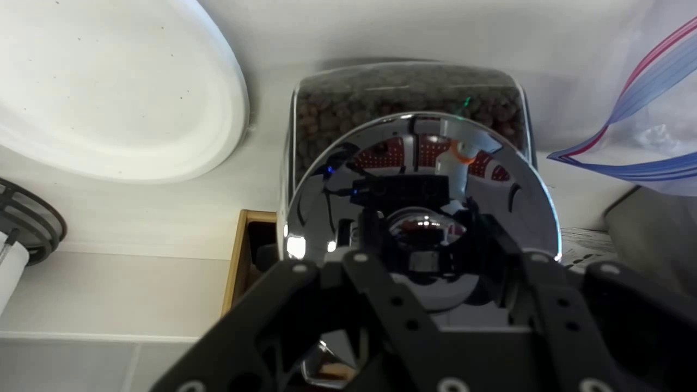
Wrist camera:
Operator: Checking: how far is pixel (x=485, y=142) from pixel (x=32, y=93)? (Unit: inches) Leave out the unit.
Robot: 13
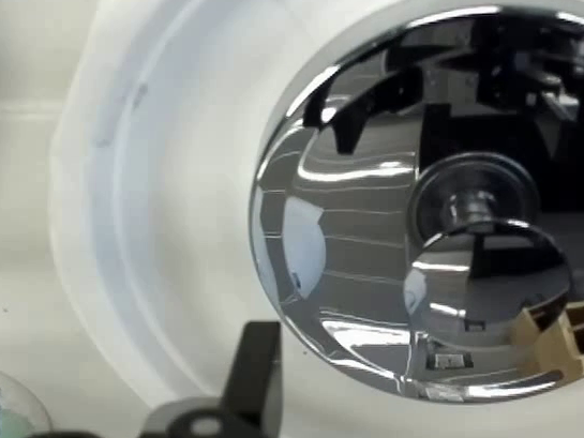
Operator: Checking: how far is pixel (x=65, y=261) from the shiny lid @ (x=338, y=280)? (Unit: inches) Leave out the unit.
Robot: 3
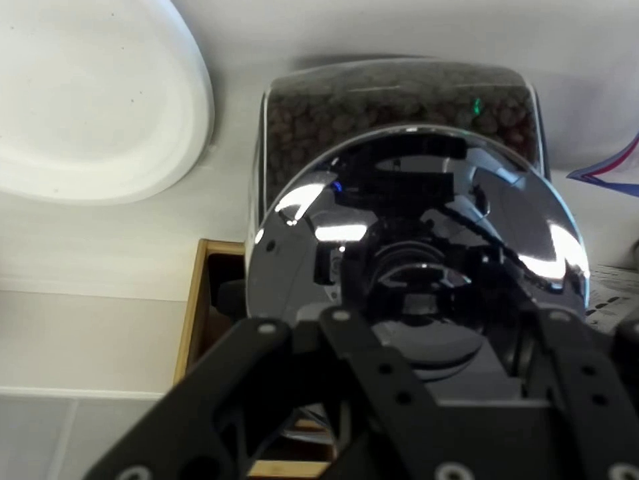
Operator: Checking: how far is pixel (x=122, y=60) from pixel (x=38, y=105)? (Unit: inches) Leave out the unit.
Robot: 3
